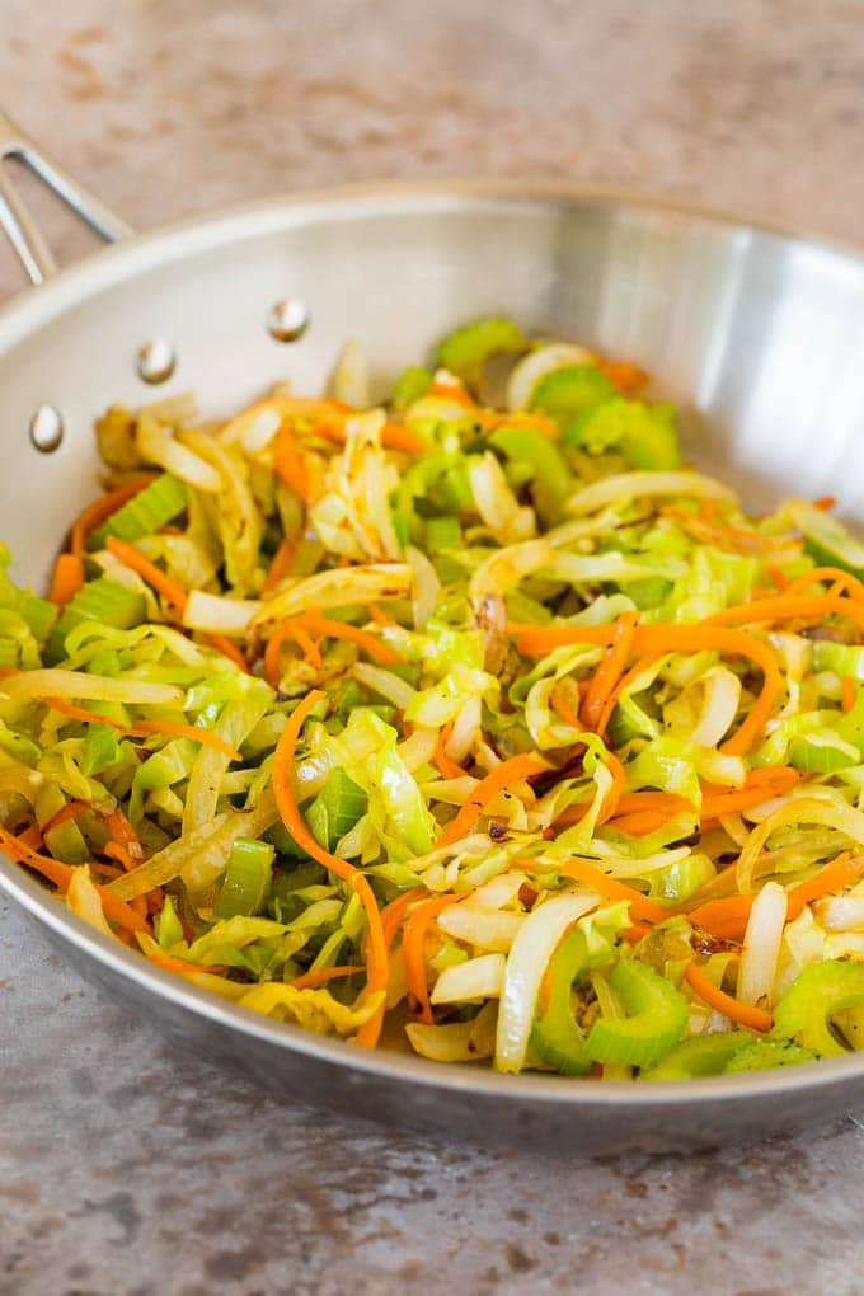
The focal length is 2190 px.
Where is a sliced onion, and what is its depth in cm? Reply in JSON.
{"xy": [531, 971], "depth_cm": 45.0}
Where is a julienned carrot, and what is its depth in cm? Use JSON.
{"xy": [332, 860], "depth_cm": 47.8}
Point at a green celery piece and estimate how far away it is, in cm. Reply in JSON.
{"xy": [559, 1013], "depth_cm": 45.1}
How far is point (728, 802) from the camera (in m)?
0.509
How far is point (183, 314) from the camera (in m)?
0.604
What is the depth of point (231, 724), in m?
0.510
